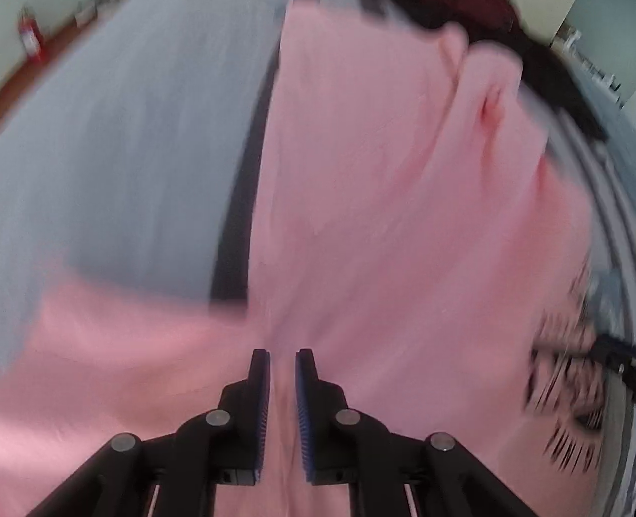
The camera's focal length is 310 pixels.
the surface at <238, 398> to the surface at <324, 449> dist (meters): 0.031
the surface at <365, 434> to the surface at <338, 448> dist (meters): 0.008
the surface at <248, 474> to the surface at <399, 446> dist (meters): 0.039
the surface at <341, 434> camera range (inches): 2.7
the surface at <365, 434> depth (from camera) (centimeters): 6.9
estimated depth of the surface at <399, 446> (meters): 0.068
